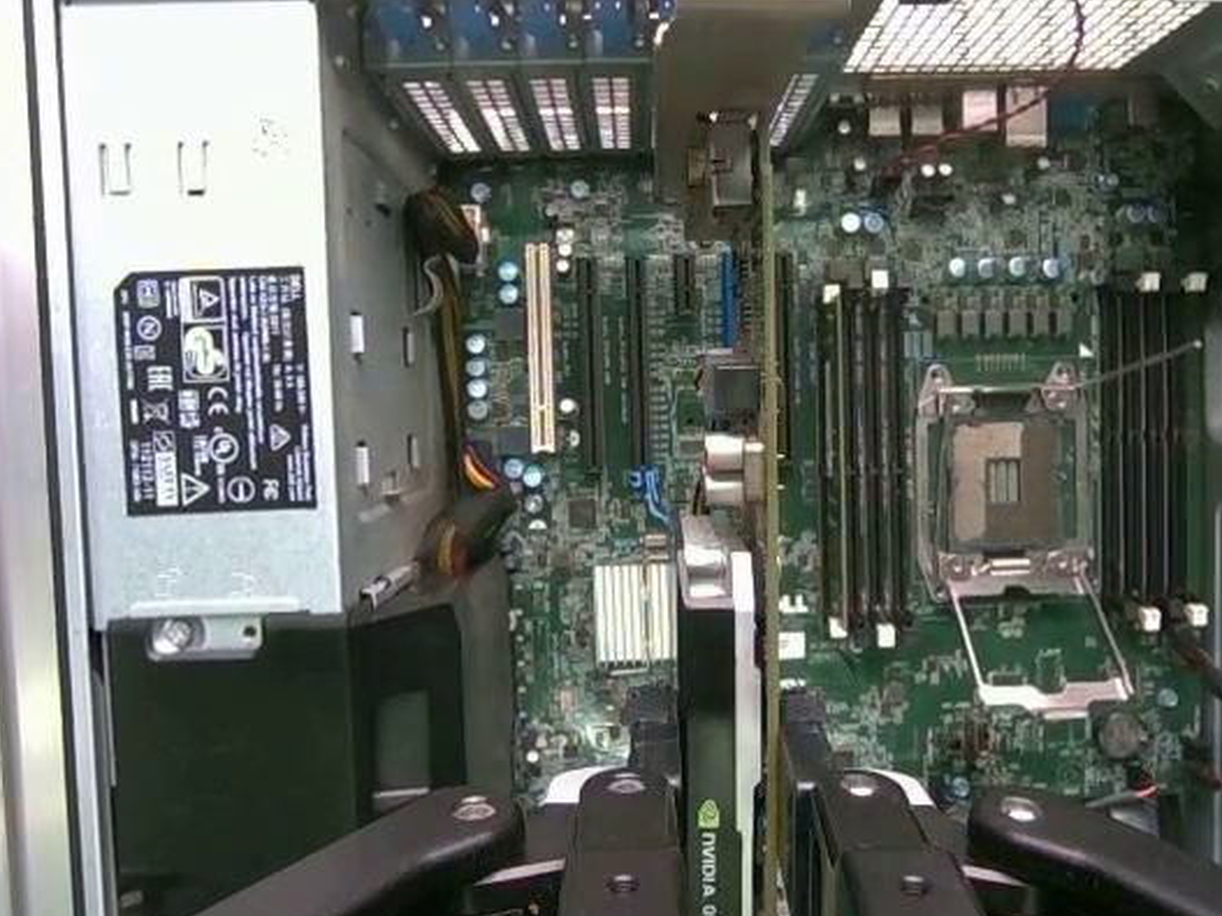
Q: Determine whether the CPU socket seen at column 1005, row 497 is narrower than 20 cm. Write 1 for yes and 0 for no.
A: 1
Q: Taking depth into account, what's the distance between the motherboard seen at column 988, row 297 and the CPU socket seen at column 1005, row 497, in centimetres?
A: 8.7 cm.
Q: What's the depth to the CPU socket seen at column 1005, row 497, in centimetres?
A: 39.8 cm.
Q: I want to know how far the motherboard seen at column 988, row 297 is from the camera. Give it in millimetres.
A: 396 mm.
